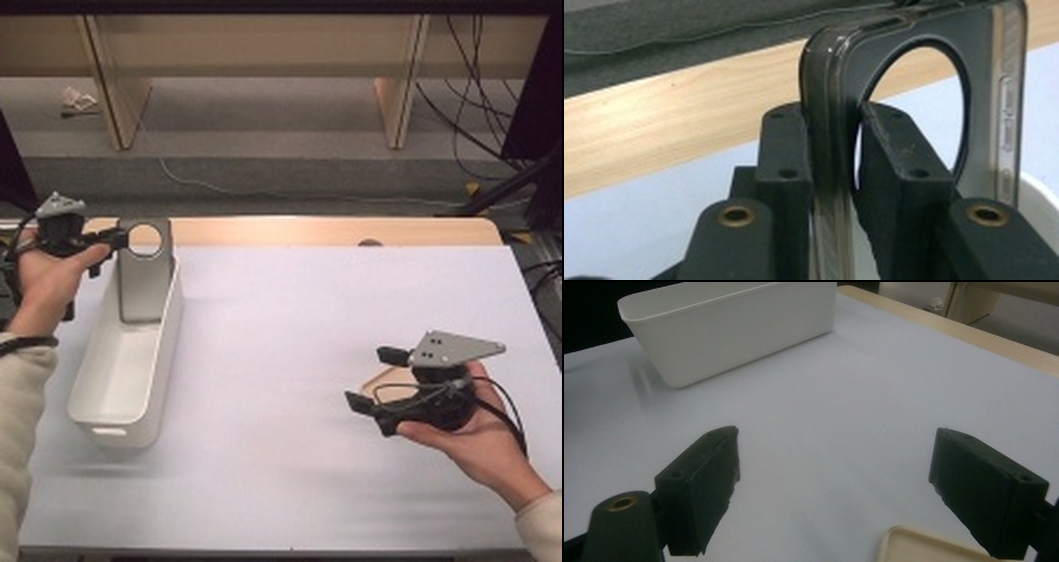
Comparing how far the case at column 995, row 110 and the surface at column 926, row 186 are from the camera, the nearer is the surface at column 926, row 186.
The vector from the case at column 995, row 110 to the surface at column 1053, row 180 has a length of 20 centimetres.
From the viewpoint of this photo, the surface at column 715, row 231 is 7 centimetres away.
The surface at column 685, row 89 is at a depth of 34 centimetres.
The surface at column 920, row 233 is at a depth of 8 centimetres.
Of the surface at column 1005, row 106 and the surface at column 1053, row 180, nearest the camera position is the surface at column 1005, row 106.
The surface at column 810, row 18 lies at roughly 150 centimetres from the camera.
